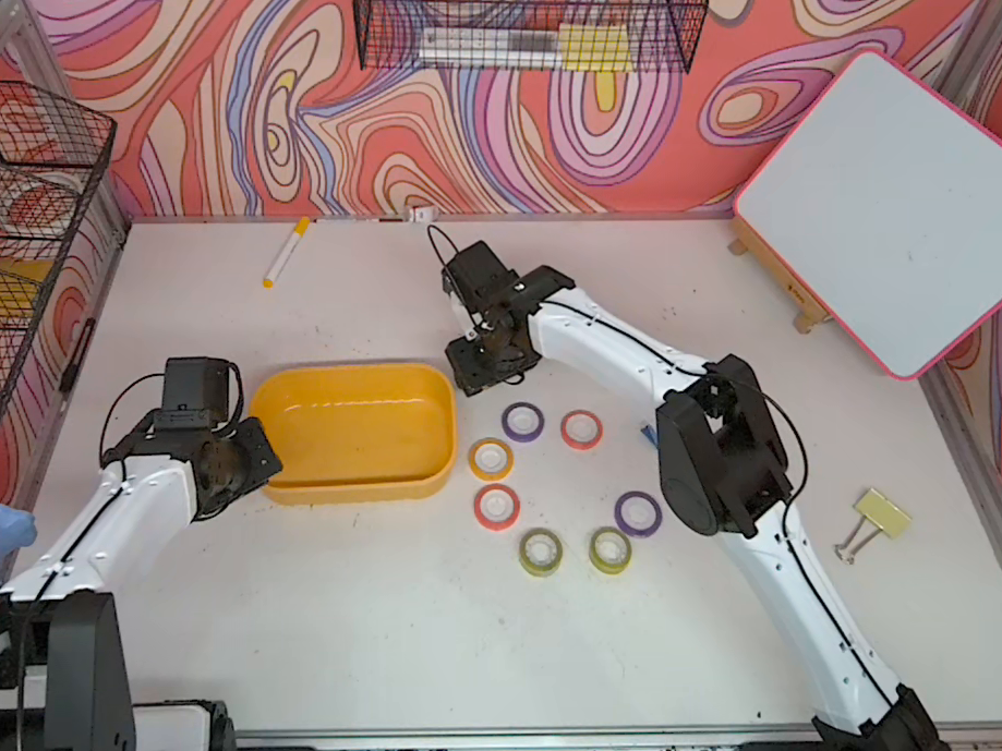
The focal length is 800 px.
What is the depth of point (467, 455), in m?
0.97
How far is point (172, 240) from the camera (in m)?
1.22
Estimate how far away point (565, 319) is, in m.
0.74
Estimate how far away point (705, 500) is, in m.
0.63
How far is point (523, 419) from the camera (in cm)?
100.3
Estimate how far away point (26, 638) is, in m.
0.45
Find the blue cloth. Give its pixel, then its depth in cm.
(7, 530), 67.0 cm
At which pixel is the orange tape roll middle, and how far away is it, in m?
(491, 458), 0.972 m
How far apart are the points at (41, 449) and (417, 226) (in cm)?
59.3
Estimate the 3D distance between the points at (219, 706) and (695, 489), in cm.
44.1
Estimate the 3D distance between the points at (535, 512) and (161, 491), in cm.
47.3
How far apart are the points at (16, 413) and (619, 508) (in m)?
0.75
